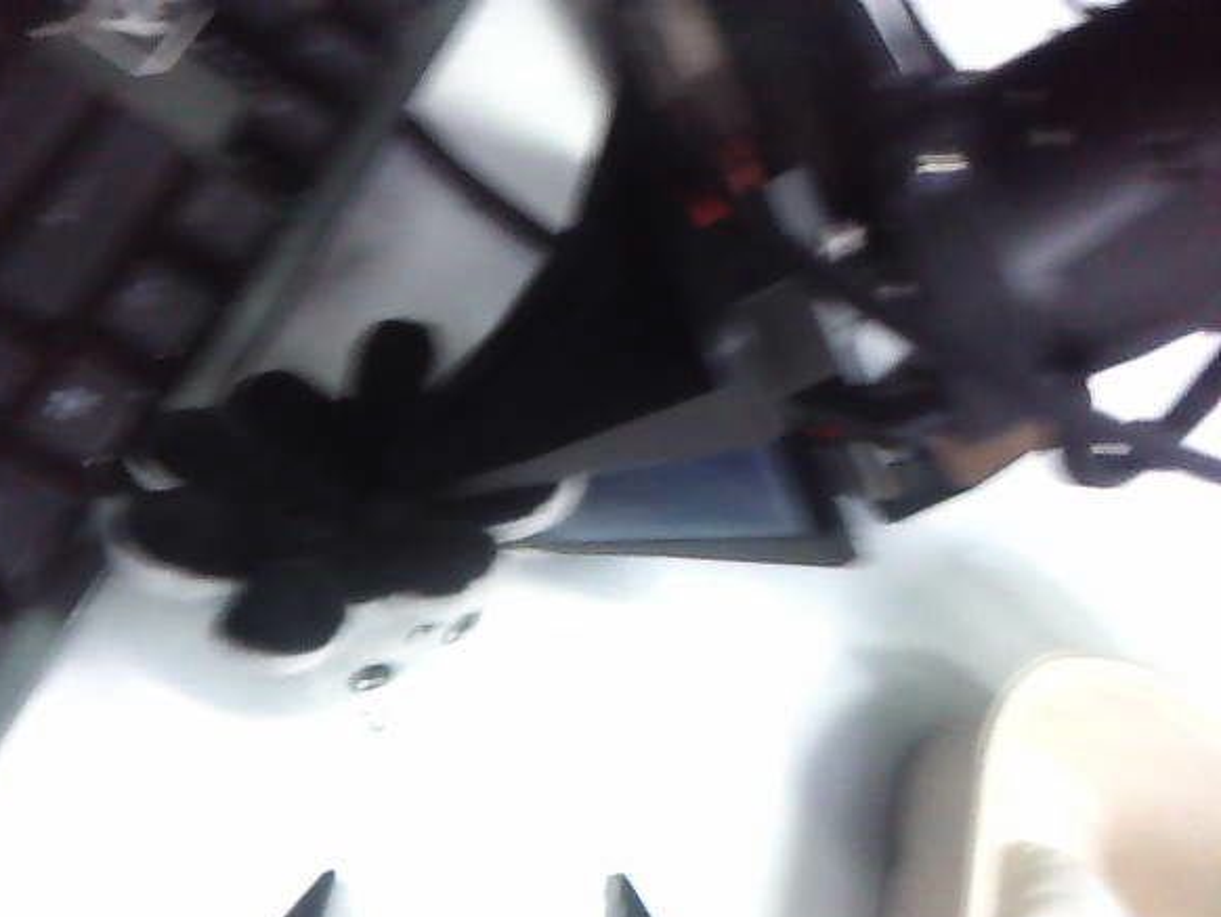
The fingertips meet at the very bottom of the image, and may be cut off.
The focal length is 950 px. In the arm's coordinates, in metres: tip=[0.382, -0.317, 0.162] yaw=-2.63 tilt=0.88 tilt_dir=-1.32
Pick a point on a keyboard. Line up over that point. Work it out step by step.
Keyboard: pixel (95, 229)
Spot straight below the gripper: (342, 855)
Offset right in the image ≈ -0.061 m
Offset up in the image ≈ 0.109 m
Image right, in the arm's axes = (cos(yaw), sin(yaw)) = (cos(-2.63), sin(-2.63)) = (-0.872, -0.490)
Image up, in the arm's axes = (-sin(yaw), cos(yaw)) = (0.490, -0.872)
Move = offset right × image right + offset up × image up = -0.061 × (-0.872, -0.490) + 0.109 × (0.490, -0.872) = (0.107, -0.065) m
Target = tip + move = (0.382, -0.317) + (0.107, -0.065) = (0.489, -0.382) m
Distance to move = √(0.107² + (-0.065)²) = 0.125 m
Lined up before moving (within 0.02 m)? 0.125 ≥ 0.02, so no
